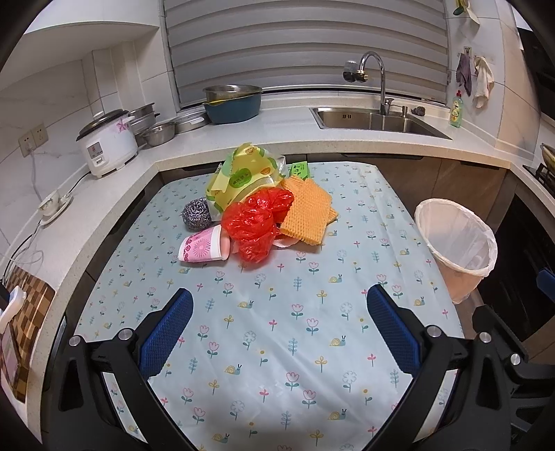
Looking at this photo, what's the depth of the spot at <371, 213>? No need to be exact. 0.41 meters from the camera.
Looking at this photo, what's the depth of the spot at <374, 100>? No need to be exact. 0.94 meters from the camera.
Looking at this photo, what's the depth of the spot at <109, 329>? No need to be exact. 0.25 meters from the camera.
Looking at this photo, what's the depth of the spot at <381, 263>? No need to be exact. 0.31 meters from the camera.
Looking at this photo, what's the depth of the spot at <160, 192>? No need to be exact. 0.61 meters from the camera.
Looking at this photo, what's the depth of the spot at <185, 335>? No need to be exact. 0.25 meters from the camera.
